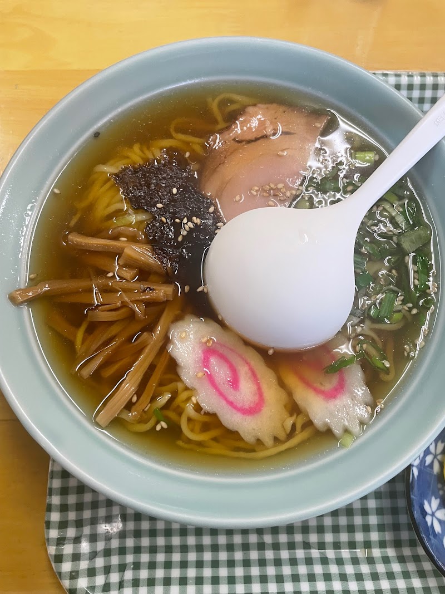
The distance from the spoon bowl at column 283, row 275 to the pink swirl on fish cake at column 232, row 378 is 5.7 cm.
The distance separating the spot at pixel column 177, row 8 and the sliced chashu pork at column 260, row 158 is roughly 9.5 cm.
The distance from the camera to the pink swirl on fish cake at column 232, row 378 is 28.3 cm.
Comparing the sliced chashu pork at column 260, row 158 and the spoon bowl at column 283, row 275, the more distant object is the sliced chashu pork.
